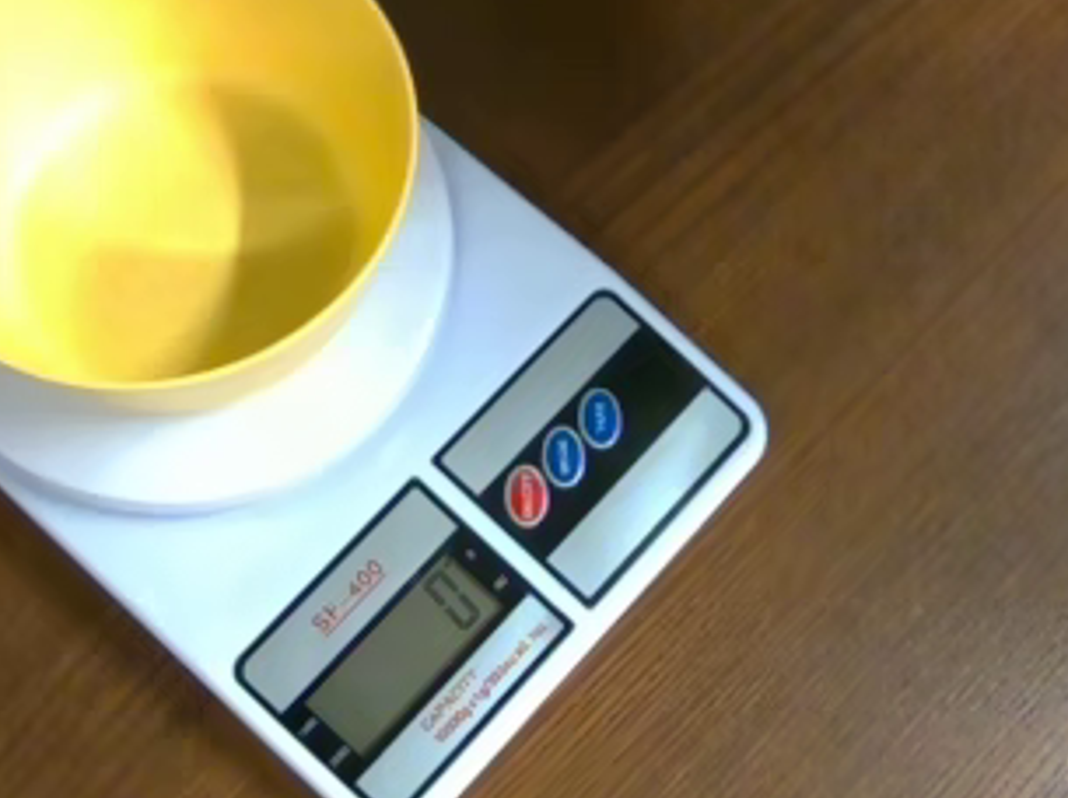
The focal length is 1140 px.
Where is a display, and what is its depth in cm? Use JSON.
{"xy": [446, 610], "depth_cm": 28.8}
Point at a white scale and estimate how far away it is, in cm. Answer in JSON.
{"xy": [383, 537], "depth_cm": 28.9}
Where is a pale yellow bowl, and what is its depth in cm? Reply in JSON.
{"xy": [141, 131], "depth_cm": 29.4}
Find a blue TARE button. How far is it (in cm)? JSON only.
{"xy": [600, 411], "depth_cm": 30.0}
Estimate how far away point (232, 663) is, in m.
0.28
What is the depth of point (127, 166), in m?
0.29
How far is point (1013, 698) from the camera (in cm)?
30.2
